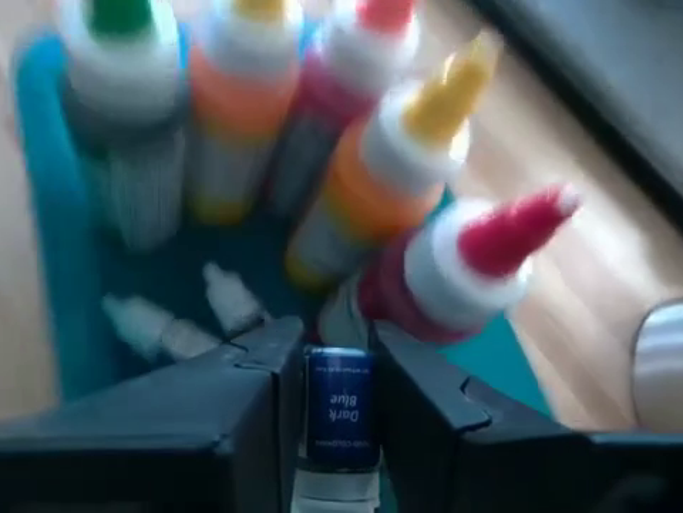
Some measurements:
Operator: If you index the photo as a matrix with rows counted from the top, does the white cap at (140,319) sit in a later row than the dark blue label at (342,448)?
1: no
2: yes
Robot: 1: no
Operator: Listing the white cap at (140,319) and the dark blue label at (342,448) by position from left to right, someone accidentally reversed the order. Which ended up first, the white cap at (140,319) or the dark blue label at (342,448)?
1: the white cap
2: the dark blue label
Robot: 2: the dark blue label
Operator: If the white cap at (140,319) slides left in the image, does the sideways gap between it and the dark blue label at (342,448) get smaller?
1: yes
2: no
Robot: 2: no
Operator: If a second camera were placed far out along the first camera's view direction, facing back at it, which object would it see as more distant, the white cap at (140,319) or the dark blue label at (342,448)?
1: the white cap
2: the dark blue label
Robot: 2: the dark blue label
